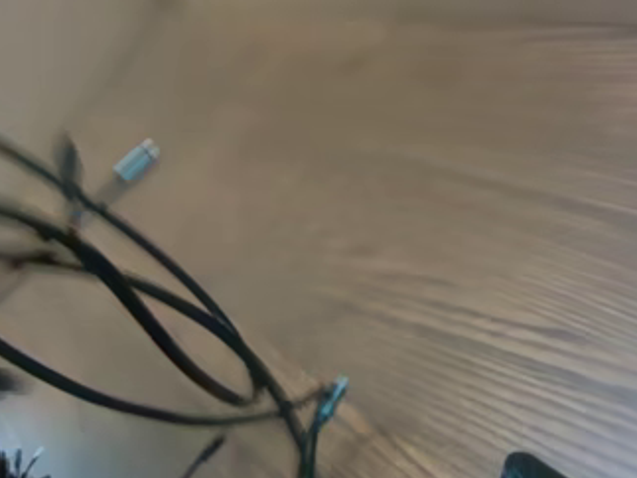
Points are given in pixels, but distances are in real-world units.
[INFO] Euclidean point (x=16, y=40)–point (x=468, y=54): 27.1 in
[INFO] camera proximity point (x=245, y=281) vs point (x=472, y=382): point (x=472, y=382)
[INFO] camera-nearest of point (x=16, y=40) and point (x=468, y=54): point (x=468, y=54)
